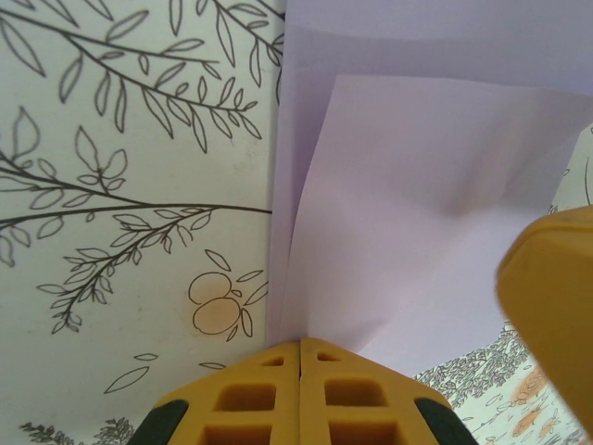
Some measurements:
(1) Report the depth value at pixel column 449, row 273.
1. 6.1 cm 2. 10.8 cm 3. 3.5 cm
Solution: 2
(2) If I'm looking through this camera, how far away is pixel column 456, row 68?
1. 7.8 cm 2. 4.8 cm
Solution: 1
(3) Please compute the straight-line distance between pixel column 94, row 140 and pixel column 391, row 178.
1. 5.9 cm 2. 8.3 cm 3. 11.8 cm
Solution: 1
(4) Work out how far pixel column 403, row 74 is from the camera's viewpoint.
1. 7.3 cm 2. 4.7 cm
Solution: 1
